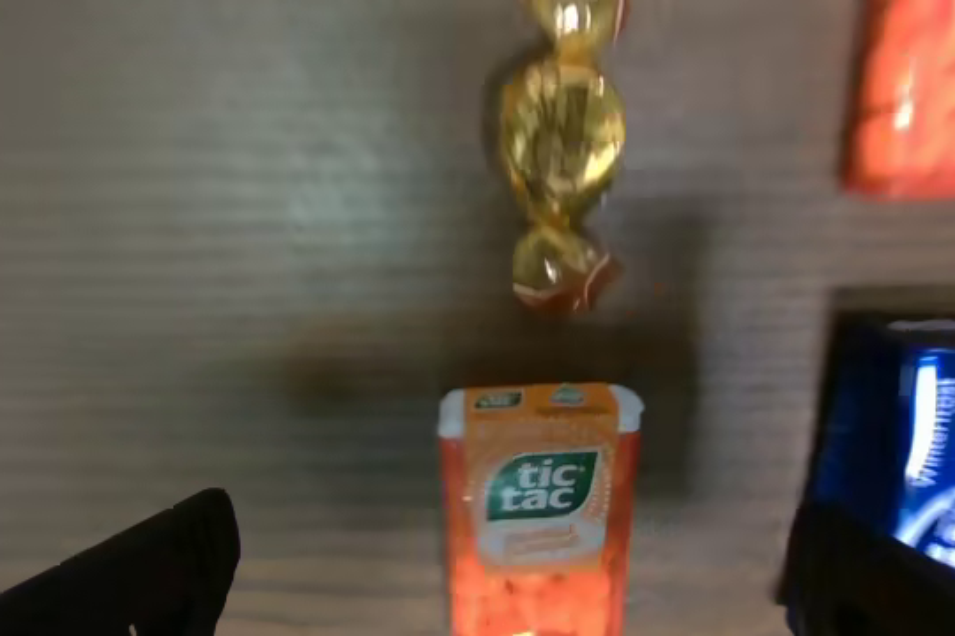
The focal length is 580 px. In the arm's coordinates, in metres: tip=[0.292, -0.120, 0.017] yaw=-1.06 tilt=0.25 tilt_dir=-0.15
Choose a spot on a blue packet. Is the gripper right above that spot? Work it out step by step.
Blue packet: at (947, 447)
Where the gripper would land: (495, 487)
Gap right in the image: about 0.078 m
Gap up in the image: about 0.011 m
Image right, in the arm's axes = (cos(yaw), sin(yaw)) = (cos(-1.06), sin(-1.06)) = (0.489, -0.872)
Image up, in the arm's axes = (-sin(yaw), cos(yaw)) = (0.872, 0.489)
Move = gap right * image right + gap up * image up = 0.078 * (0.489, -0.872) + 0.011 * (0.872, 0.489) = (0.048, -0.063) m
Goal = tip + move = (0.292, -0.120) + (0.048, -0.063) = (0.340, -0.183) m
Distance to move = sqrt(0.048^2 + (-0.063)^2) = 0.079 m
Lined up (within 0.02 m)? 0.079 >= 0.02, so no
